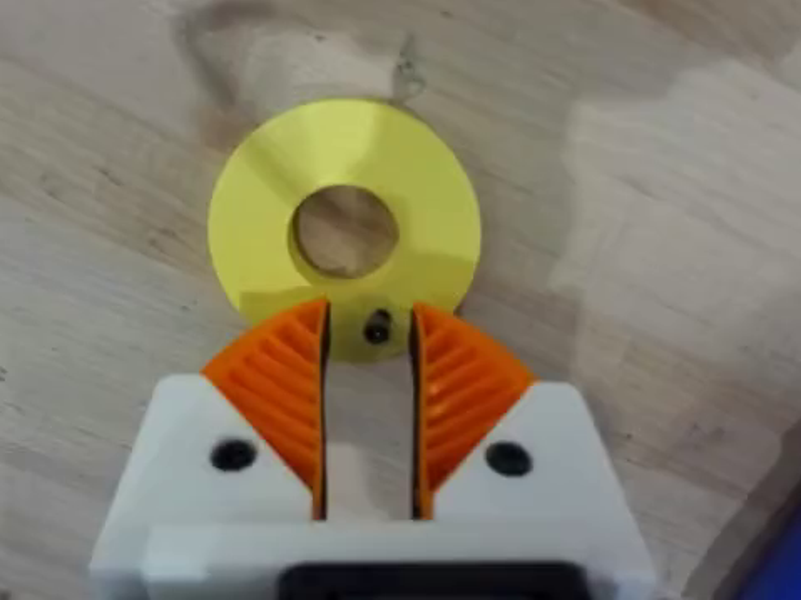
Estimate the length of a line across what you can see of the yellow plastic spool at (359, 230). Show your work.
Physical size: about 8.8 cm
Opposite edges: (224, 170), (470, 280)
Size in pixels = sqrt((470 - 224)^2 + (280 - 170)^2) = 269 px
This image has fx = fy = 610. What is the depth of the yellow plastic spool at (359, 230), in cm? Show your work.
Depth = focal length * physical size / size in pixels = 610 * 8.8 / 269 = 20.0 cm
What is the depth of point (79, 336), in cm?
23.4
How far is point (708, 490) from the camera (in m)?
0.249
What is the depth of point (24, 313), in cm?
23.2
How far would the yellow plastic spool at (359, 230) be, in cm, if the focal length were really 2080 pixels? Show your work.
Depth = focal length * physical size / size in pixels = 2080 * 8.8 / 269 = 68.0 cm
